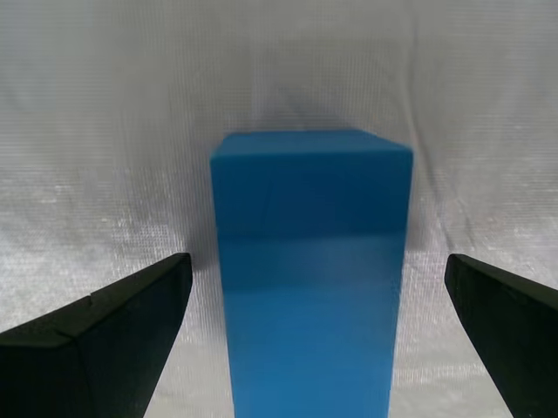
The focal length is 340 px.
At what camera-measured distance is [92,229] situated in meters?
0.11

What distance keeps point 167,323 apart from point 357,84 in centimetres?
8.6

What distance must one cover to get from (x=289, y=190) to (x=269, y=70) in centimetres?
4.7

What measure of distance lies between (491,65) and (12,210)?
15.3 centimetres

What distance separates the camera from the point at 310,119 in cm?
10.3

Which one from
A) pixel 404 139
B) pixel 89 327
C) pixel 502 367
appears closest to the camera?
pixel 89 327

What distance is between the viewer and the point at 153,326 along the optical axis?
0.08m

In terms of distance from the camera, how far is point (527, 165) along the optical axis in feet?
0.37

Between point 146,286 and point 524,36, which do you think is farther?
point 524,36

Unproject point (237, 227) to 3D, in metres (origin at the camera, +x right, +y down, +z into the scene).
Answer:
(-0.010, 0.003, 0.070)

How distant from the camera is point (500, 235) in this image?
0.12 meters

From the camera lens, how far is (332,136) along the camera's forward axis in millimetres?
92

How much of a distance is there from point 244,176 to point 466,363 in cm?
12.8

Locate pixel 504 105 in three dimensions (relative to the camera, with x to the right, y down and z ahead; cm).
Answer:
(6.8, -3.3, 10.5)

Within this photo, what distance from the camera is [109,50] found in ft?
0.30

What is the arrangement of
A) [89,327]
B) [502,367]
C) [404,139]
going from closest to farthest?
[89,327], [502,367], [404,139]

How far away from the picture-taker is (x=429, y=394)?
14.2 cm

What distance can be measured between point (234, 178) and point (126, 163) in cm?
5.4

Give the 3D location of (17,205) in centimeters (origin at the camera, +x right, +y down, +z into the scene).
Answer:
(-8.4, -0.2, 10.5)

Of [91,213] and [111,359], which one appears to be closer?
[111,359]

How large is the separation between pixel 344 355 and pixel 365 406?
0.063ft

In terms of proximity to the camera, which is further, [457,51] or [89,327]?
[457,51]

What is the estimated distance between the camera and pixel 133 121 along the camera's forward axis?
99 mm
